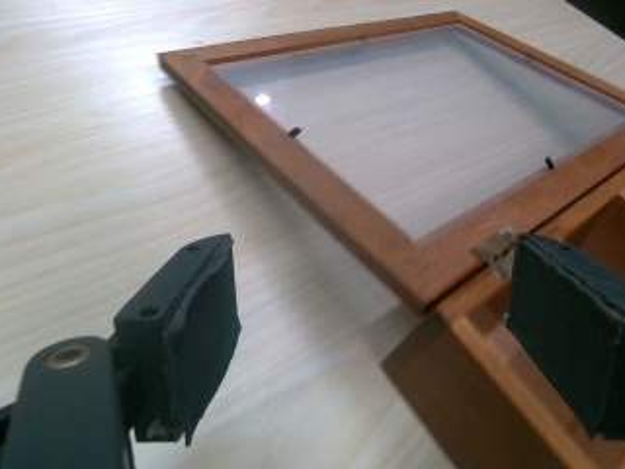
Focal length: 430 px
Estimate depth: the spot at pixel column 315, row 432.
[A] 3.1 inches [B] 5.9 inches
B
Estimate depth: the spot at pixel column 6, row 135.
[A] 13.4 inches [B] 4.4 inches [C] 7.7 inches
C
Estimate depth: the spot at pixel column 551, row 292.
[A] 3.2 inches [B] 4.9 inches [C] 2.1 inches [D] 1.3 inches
A
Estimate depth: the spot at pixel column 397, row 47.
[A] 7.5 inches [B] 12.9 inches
B
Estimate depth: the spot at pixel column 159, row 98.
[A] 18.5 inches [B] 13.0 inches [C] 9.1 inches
C
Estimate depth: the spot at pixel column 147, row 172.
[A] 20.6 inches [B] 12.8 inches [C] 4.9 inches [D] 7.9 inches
D
